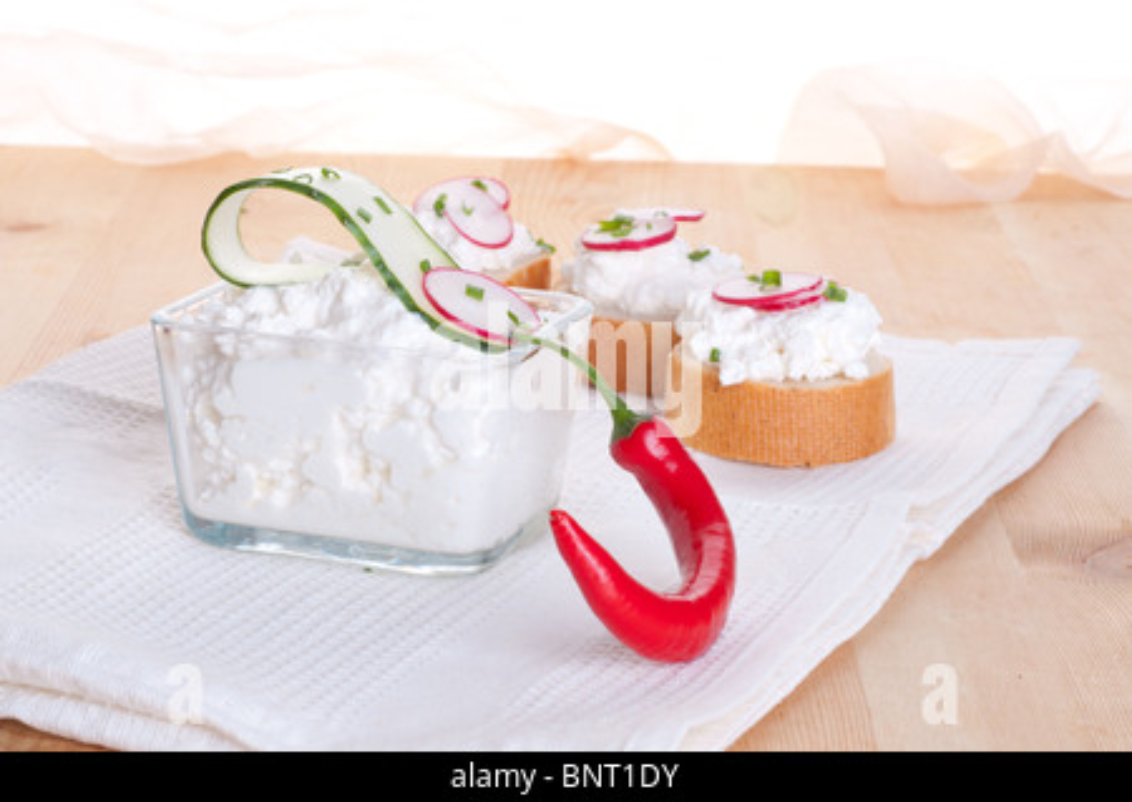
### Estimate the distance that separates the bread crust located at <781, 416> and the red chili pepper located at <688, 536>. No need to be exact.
Close to 4 inches.

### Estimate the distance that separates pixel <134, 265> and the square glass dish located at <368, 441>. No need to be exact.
Close to 12 inches.

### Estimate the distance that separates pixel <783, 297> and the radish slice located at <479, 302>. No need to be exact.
Close to 5 inches.

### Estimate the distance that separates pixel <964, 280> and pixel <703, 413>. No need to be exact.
Close to 8 inches.

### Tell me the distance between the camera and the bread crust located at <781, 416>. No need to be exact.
I'd say 25 inches.

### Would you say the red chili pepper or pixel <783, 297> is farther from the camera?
Pixel <783, 297>, I'd say.

